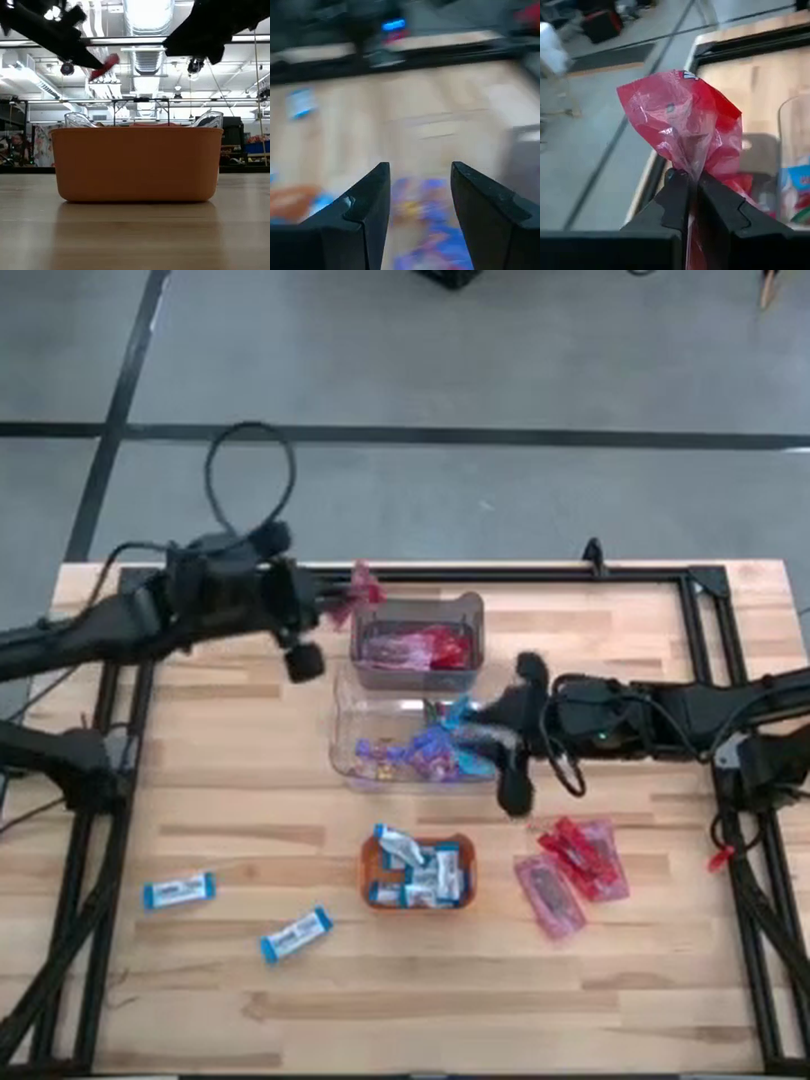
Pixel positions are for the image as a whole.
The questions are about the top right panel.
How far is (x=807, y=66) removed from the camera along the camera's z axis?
19.82 inches

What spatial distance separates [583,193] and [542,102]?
200.5 cm

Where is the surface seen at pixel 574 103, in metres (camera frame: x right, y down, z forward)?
(-1.188, -0.366, 2.829)

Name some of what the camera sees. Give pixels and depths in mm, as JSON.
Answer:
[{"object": "red candy packet", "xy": [683, 124], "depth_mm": 99}]

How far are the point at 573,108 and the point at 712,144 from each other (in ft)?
9.50

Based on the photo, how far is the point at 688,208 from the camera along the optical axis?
3.05 inches

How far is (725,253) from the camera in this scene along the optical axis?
63 mm

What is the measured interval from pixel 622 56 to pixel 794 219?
325.6cm

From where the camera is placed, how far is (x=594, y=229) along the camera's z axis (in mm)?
1505

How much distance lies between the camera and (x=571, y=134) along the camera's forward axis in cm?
239.5

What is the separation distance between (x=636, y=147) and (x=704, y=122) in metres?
1.82

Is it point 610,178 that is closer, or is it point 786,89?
point 786,89

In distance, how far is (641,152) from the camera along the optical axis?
182.2cm

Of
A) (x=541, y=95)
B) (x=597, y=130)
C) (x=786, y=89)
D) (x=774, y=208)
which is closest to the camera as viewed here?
(x=774, y=208)

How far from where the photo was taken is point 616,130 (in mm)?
2146

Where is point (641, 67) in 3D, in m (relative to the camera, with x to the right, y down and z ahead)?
(-0.389, -0.786, 2.816)

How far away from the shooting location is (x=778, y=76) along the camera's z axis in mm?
517

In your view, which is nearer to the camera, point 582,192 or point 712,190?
point 712,190
